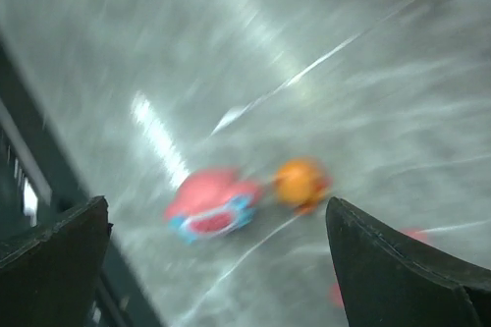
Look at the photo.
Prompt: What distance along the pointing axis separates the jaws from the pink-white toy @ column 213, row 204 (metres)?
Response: Roughly 0.03 metres ahead of the tips.

